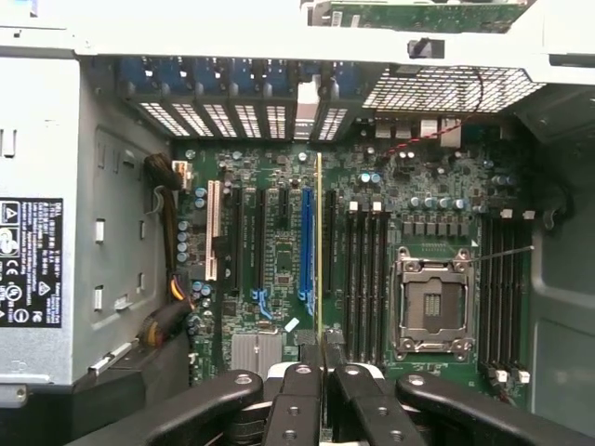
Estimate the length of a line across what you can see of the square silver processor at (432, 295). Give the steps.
Actual span ~ 8.3 cm
Opposite edges: (432, 260), (432, 352)
Span in pixels = 352 - 260 = 92 px
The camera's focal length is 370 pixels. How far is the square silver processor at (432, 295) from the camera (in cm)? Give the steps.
Depth = focal length * actual span / span in pixels = 370 * 8.3 / 92 = 33.4 cm
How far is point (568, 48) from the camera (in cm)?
20.0
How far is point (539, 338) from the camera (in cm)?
32.3
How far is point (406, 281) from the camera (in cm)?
32.5
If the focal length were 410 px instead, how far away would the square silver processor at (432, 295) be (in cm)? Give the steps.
Depth = focal length * actual span / span in pixels = 410 * 8.3 / 92 = 37.0 cm
